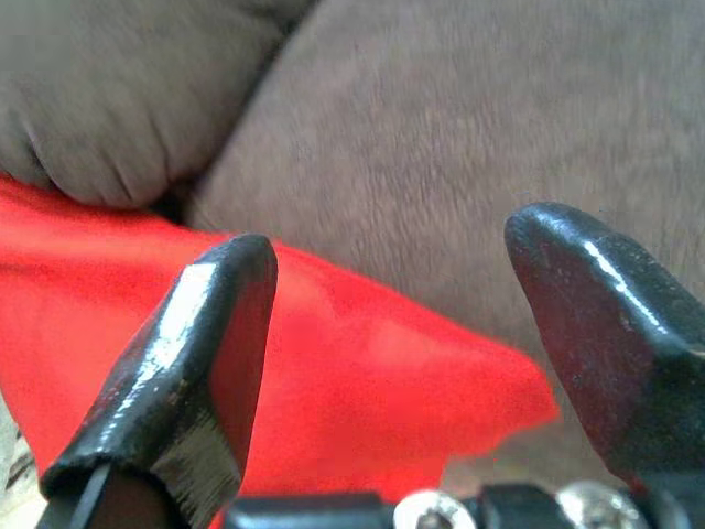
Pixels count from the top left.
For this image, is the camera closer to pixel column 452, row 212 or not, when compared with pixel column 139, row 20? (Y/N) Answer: Y
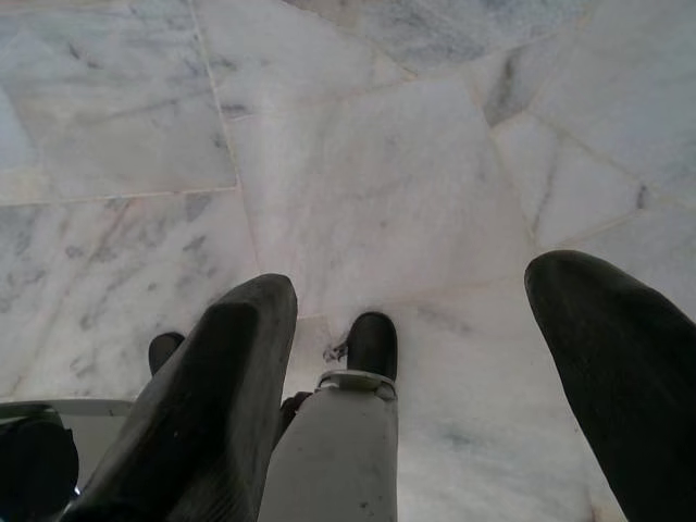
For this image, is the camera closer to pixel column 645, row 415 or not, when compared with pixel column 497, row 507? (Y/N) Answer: Y
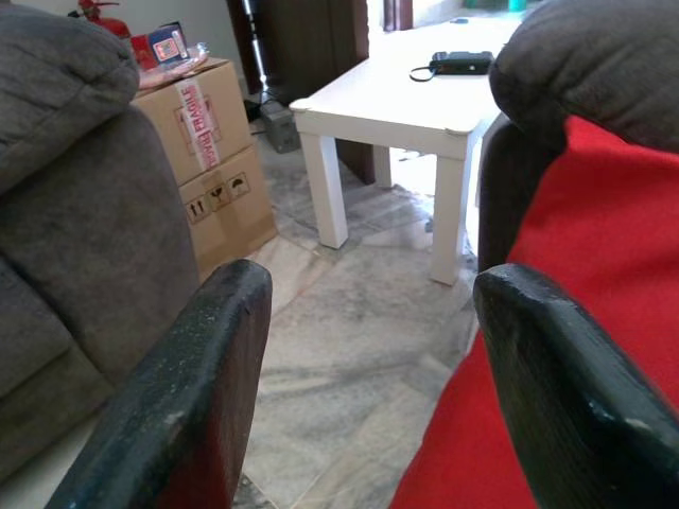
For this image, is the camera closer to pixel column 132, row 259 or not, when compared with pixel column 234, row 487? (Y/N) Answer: N
